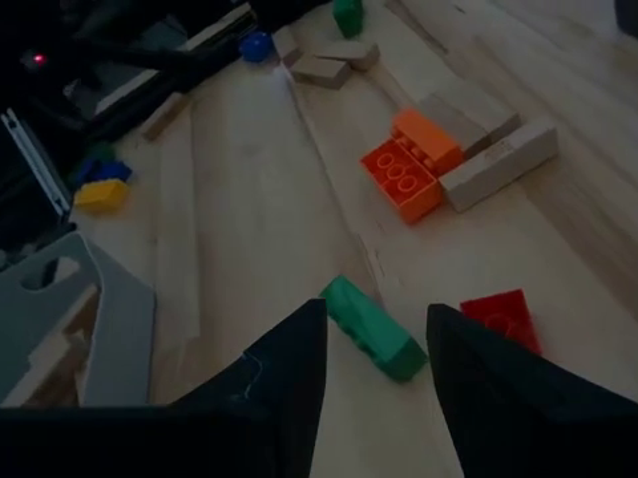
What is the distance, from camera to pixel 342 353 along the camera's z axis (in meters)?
0.267

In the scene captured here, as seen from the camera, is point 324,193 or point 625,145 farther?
point 324,193

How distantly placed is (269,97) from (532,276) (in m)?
0.368

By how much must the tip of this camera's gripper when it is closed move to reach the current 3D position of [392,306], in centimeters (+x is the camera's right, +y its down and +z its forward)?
(3.0, 2.3, 16.0)

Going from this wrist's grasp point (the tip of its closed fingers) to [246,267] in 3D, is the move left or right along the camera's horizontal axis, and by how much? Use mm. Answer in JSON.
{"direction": "left", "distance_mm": 74}

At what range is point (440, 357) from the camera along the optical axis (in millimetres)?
92

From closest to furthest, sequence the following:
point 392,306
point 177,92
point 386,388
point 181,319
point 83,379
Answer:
point 386,388
point 392,306
point 83,379
point 181,319
point 177,92

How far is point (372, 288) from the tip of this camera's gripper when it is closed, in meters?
0.176

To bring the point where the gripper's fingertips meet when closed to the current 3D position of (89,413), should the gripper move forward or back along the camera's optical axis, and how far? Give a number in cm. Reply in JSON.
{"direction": "back", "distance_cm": 7.3}

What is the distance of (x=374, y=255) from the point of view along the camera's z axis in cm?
29.8

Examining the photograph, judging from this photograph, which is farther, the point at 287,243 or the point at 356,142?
the point at 356,142

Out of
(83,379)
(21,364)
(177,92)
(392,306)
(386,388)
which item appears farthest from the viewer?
(177,92)

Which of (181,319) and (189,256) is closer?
(181,319)

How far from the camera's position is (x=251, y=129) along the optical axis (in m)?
0.478

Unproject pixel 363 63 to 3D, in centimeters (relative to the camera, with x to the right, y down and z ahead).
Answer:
(4.5, -17.6, 43.0)

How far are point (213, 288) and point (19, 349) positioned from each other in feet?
0.621

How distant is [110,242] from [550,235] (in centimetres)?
43.6

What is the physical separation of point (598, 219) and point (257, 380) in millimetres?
240

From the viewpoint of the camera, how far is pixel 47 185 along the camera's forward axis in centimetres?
59.0

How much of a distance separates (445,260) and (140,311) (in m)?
0.244

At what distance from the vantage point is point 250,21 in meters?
0.619

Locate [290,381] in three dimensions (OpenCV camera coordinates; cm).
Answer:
(-0.4, 2.1, 6.5)

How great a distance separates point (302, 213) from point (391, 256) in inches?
3.87

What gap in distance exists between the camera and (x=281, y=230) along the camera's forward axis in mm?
360

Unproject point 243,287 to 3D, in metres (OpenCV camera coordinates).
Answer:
(-0.058, 0.038, 0.343)

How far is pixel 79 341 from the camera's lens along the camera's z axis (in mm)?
323

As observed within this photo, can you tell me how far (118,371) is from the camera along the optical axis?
1.003 ft
